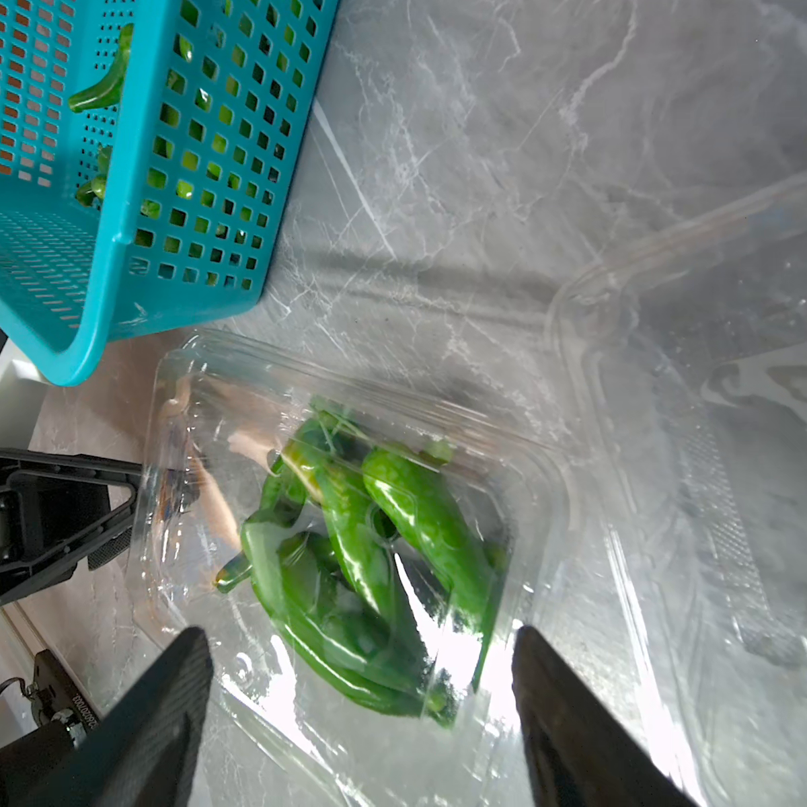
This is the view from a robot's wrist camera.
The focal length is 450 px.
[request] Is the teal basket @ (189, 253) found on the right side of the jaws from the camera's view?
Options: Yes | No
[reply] No
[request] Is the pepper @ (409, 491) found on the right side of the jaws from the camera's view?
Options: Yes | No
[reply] Yes
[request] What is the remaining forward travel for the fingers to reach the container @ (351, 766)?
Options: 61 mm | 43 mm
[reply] 61 mm
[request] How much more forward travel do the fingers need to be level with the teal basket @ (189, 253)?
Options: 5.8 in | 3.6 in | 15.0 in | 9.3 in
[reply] 5.8 in
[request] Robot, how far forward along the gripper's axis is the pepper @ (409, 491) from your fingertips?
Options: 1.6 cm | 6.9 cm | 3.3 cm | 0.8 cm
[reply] 6.9 cm
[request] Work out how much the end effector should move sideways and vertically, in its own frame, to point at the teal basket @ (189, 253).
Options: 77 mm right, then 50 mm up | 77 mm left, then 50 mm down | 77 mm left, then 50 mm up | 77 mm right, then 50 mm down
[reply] 77 mm left, then 50 mm up
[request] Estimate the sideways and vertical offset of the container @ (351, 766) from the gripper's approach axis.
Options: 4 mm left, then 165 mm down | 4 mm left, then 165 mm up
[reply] 4 mm left, then 165 mm down
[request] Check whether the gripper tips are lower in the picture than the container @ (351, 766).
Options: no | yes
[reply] no
